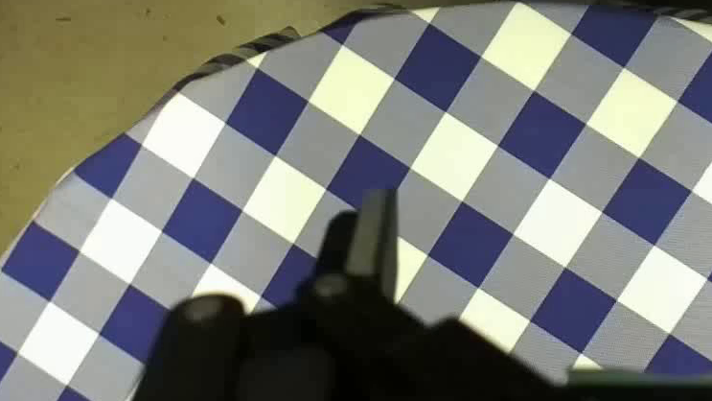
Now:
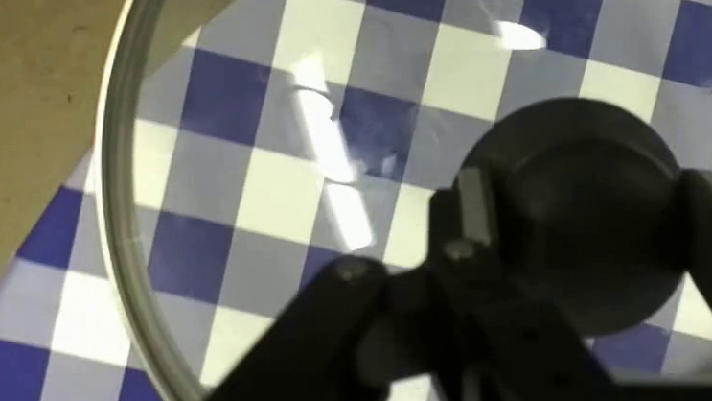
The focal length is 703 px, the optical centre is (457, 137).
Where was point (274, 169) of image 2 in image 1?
[284, 177]
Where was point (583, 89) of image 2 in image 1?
[533, 198]
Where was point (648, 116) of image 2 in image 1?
[575, 235]
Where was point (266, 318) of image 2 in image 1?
[242, 284]
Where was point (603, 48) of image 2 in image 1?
[559, 173]
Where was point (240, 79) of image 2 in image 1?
[282, 102]
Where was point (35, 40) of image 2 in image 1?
out of view
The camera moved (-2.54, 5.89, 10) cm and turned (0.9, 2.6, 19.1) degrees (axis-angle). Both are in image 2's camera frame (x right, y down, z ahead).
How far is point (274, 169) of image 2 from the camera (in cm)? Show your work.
Match in image 1: (284, 177)
Lens distortion: small
Without the rotation = (284, 177) rotated by (-0.9, -2.6, -19.1) degrees = (275, 249)
Shift in y = 249 - 169 = 80 px
Pixels from centre = 249 - 137 = 112 px
Depth = (focal length · move down - pixels from centre · move ahead) / shift = (703 · 5.89 - 112 · 10) / 80 = (4140.67 - 1120) / 80 = 3020.67 / 80 = 37.8 cm
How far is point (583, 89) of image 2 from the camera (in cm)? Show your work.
Match in image 1: (533, 198)
Lens distortion: small
Without the rotation = (533, 198) rotated by (-0.9, -2.6, -19.1) degrees = (519, 186)
Shift in y = 186 - 89 = 97 px
Pixels from centre = 186 - 137 = 49 px
Depth = (focal length · move down - pixels from centre · move ahead) / shift = (703 · 5.89 - 49 · 10) / 97 = (4140.67 - 490) / 97 = 3650.67 / 97 = 37.6 cm
